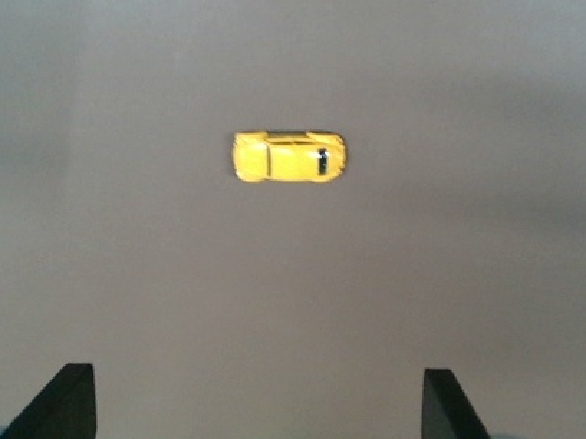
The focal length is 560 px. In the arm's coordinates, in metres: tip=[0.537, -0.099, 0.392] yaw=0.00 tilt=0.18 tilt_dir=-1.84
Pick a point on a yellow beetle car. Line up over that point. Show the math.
Yellow beetle car: at (290, 157)
Where the gripper would land: (302, 153)
Error right in the image: about -0.011 m
Error up in the image: about -0.003 m
Image right, in the arm's axes = (cos(yaw), sin(yaw)) = (cos(0.00), sin(0.00)) = (1.000, 0.000)
Image up, in the arm's axes = (-sin(yaw), cos(yaw)) = (0.000, 1.000)
Move = error right * image right + error up * image up = -0.011 * (1.000, 0.000) + (-0.003) * (0.000, 1.000) = (-0.011, -0.003) m
Target = tip + move = (0.537, -0.099) + (-0.011, -0.003) = (0.526, -0.102) m
Distance to move = sqrt((-0.011)^2 + (-0.003)^2) = 0.011 m
Lined up before moving (within 0.02 m)? 0.011 < 0.02, so yes
